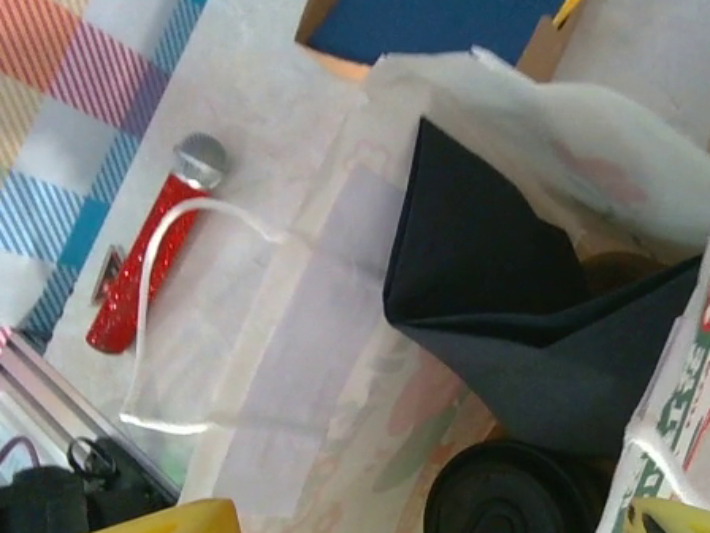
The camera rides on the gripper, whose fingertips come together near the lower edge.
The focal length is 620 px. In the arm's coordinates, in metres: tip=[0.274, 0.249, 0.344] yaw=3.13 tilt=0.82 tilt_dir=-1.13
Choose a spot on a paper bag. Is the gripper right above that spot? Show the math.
Paper bag: pixel (286, 389)
Spot straight below the gripper: (656, 477)
Offset right in the image: about -0.097 m
Offset up in the image: about 0.036 m
Image right, in the arm's axes = (cos(yaw), sin(yaw)) = (cos(3.13), sin(3.13)) = (-1.000, 0.012)
Image up, in the arm's axes = (-sin(yaw), cos(yaw)) = (-0.012, -1.000)
Move = offset right * image right + offset up * image up = -0.097 * (-1.000, 0.012) + 0.036 * (-0.012, -1.000) = (0.097, -0.037) m
Goal = tip + move = (0.274, 0.249) + (0.097, -0.037) = (0.371, 0.212) m
Length of the move = sqrt(0.097^2 + (-0.037)^2) = 0.104 m
Lined up (within 0.02 m)? 0.104 >= 0.02, so no
